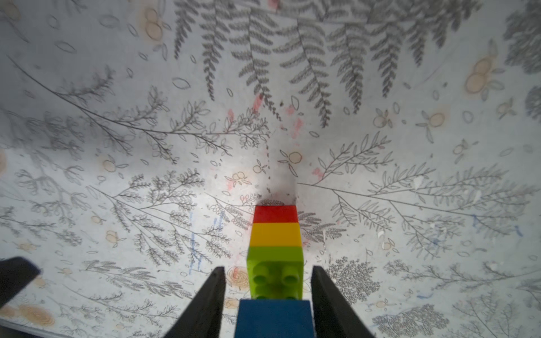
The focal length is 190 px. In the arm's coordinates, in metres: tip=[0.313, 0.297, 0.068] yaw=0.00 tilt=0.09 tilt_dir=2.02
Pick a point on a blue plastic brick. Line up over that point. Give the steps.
Blue plastic brick: at (267, 318)
Going straight down, the gripper lands at: (269, 276)
Error right in the image ≈ 0.000 m
Error up in the image ≈ -0.002 m
Image right, in the arm's axes = (cos(yaw), sin(yaw)) = (cos(0.00), sin(0.00)) = (1.000, 0.000)
Image up, in the arm's axes = (-sin(yaw), cos(yaw)) = (0.000, 1.000)
Move = error right × image right + error up × image up = 0.000 × (1.000, 0.000) + (-0.002) × (0.000, 1.000) = (0.000, -0.002) m
Goal = tip + move = (0.313, 0.297) + (0.000, -0.002) = (0.313, 0.295) m
Length of the move = √(0.000² + (-0.002)²) = 0.002 m
Already lined up (within 0.02 m)? 0.002 < 0.02, so yes
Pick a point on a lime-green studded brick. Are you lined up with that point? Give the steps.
Lime-green studded brick: at (275, 264)
Going straight down, the gripper lands at: (269, 276)
Error right in the image ≈ 0.003 m
Error up in the image ≈ -0.001 m
Image right, in the arm's axes = (cos(yaw), sin(yaw)) = (cos(0.00), sin(0.00)) = (1.000, 0.000)
Image up, in the arm's axes = (-sin(yaw), cos(yaw)) = (0.000, 1.000)
Move = error right × image right + error up × image up = 0.003 × (1.000, 0.000) + (-0.001) × (0.000, 1.000) = (0.003, -0.001) m
Goal = tip + move = (0.313, 0.297) + (0.003, -0.001) = (0.316, 0.296) m
Length of the move = √(0.003² + (-0.001)²) = 0.003 m
Lined up (within 0.02 m)? 0.003 < 0.02, so yes
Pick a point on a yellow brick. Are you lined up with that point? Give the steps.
Yellow brick: at (269, 234)
Going straight down, the gripper lands at: (269, 276)
Error right in the image ≈ -0.001 m
Error up in the image ≈ 0.002 m
Image right, in the arm's axes = (cos(yaw), sin(yaw)) = (cos(0.00), sin(0.00)) = (1.000, 0.000)
Image up, in the arm's axes = (-sin(yaw), cos(yaw)) = (0.000, 1.000)
Move = error right × image right + error up × image up = -0.001 × (1.000, 0.000) + 0.002 × (0.000, 1.000) = (-0.001, 0.002) m
Goal = tip + move = (0.313, 0.297) + (-0.001, 0.002) = (0.312, 0.299) m
Length of the move = √((-0.001)² + 0.002²) = 0.002 m
Lined up (within 0.02 m)? 0.002 < 0.02, so yes
